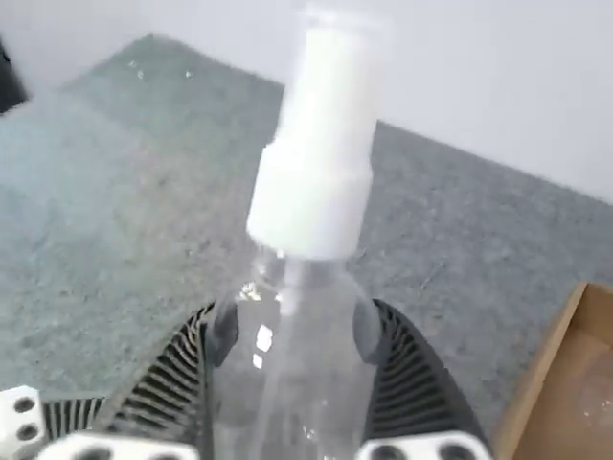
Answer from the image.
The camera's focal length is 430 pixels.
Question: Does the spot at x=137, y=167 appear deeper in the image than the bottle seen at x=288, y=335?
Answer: Yes

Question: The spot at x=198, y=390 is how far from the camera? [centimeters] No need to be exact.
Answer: It's 9 cm away.

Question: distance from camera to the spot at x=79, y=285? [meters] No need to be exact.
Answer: About 0.35 m from the camera.

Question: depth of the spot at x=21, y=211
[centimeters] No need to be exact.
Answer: Estimated at 39 cm.

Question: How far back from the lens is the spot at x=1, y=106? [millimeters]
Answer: Depth: 747 mm.

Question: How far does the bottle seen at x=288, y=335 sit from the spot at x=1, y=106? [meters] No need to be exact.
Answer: About 0.87 m, straight-line.

